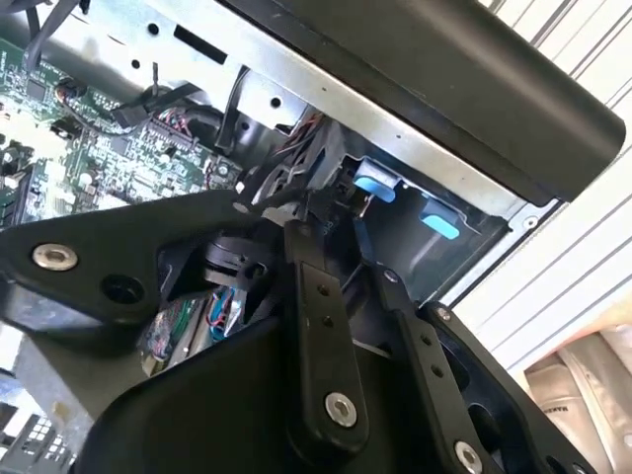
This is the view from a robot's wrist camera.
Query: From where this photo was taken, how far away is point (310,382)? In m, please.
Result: 0.07
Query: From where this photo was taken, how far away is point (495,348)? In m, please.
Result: 0.43
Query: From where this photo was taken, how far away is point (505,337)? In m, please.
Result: 0.42
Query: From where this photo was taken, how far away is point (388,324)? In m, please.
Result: 0.10
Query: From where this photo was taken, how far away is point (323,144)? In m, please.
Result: 0.19
